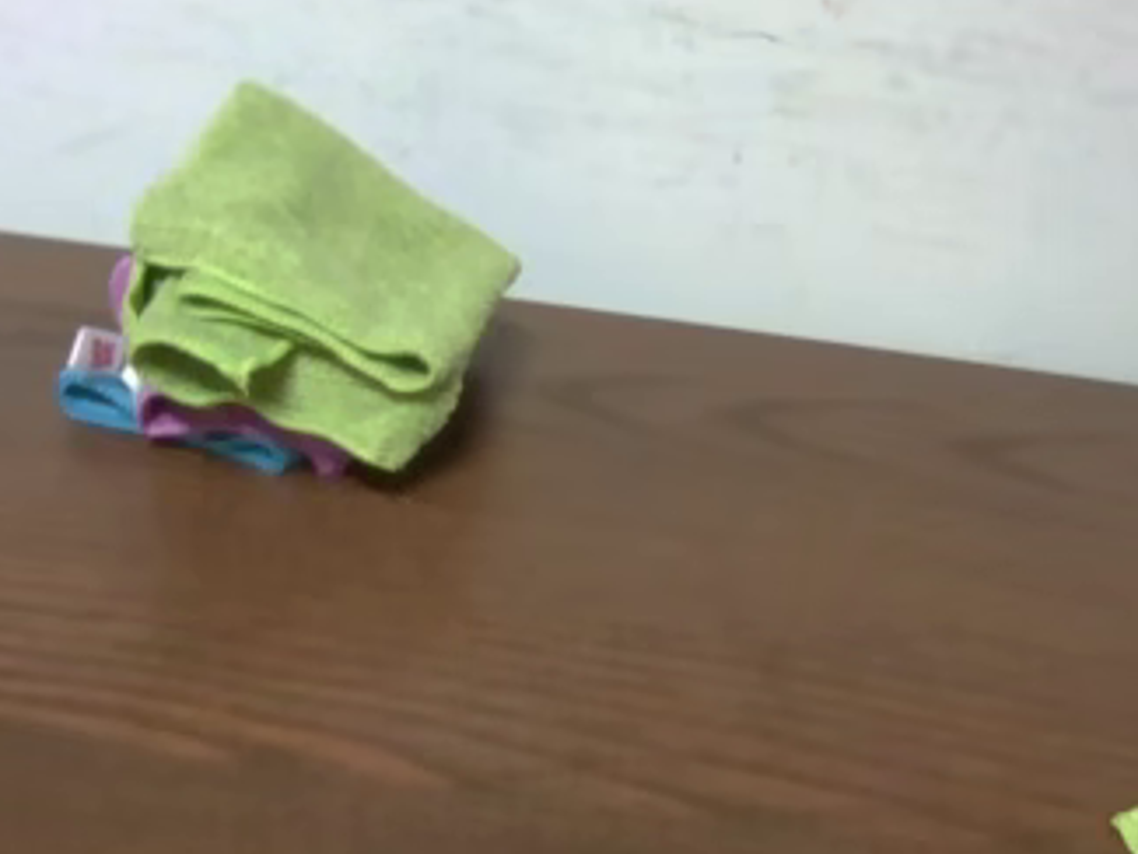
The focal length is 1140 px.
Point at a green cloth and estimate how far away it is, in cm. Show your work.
Location: (316, 281)
Opposite edges: (139, 203), (464, 366)
Apparent size = sqrt((464 - 139)^2 + (366 - 203)^2) = 364 px
Actual size: about 13.1 cm
Depth = focal length * actual size / apparent size = 1140 * 13.1 / 364 = 41.0 cm
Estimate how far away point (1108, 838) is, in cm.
34.0
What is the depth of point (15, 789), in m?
0.30
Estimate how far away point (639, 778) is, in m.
0.34
